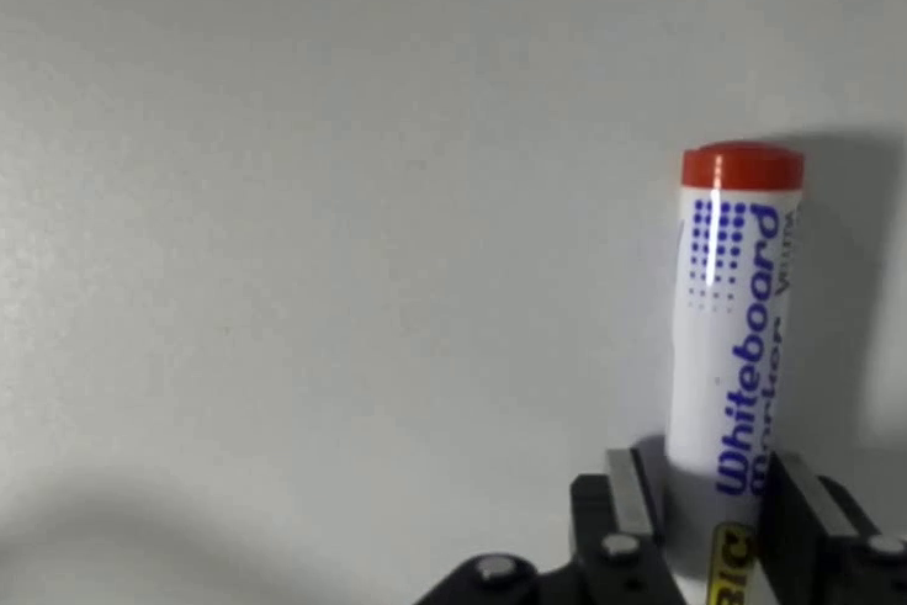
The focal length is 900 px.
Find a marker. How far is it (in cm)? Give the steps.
Location: (737, 174)
Endpoints: (671, 385), (777, 395)
Span in the image = √((777 - 671)² + (395 - 385)²) = 106 px
Real span ≈ 1.9 cm
Depth = focal length × real span / span in the image = 900 × 1.9 / 106 = 16.1 cm
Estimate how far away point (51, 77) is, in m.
0.17
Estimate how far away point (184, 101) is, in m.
0.17
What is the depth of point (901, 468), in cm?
18.0
